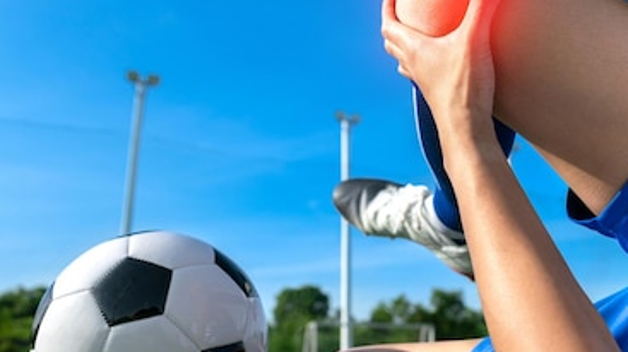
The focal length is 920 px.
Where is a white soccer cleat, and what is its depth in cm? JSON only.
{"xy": [401, 217], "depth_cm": 116.5}
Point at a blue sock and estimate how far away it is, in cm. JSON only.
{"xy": [437, 159], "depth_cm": 86.5}
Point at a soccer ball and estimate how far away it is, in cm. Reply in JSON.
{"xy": [148, 342], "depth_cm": 84.9}
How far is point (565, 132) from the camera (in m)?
0.67
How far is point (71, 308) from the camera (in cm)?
86.9
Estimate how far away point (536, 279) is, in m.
0.56
